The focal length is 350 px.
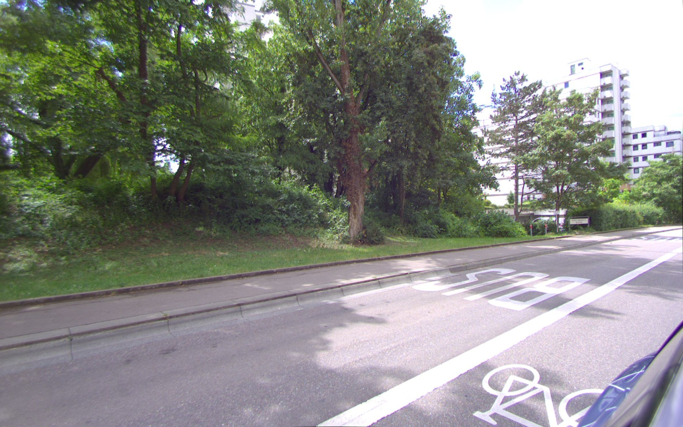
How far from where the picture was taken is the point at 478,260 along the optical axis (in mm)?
9925

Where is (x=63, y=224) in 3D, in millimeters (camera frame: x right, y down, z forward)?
(-8113, 435, 10470)

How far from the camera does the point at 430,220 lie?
19.9 metres

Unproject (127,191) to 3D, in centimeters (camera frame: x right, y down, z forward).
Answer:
(-739, -59, 1249)

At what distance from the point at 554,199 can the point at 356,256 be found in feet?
73.2

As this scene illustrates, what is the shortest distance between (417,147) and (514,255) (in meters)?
5.42

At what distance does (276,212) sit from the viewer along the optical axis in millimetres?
14376

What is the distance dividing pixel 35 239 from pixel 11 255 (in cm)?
95

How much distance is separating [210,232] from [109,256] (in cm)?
334

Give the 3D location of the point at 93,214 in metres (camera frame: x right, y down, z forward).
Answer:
(-7.62, 0.16, 11.05)

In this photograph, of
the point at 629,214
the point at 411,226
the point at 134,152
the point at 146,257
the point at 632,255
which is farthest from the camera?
the point at 629,214

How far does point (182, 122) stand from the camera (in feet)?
34.9

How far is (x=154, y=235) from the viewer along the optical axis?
36.5 ft

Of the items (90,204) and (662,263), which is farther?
(90,204)

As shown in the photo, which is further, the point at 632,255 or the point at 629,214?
the point at 629,214

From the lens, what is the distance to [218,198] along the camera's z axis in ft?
48.2

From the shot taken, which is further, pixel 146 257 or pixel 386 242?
pixel 386 242

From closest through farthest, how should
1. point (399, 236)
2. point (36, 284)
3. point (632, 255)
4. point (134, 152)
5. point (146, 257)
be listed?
point (36, 284) < point (146, 257) < point (134, 152) < point (632, 255) < point (399, 236)

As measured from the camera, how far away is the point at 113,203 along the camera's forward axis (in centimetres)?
1202

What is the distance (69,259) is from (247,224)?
5.58 m

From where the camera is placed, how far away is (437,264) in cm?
911

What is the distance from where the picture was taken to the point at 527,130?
2745 centimetres

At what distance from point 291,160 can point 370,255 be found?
11603mm
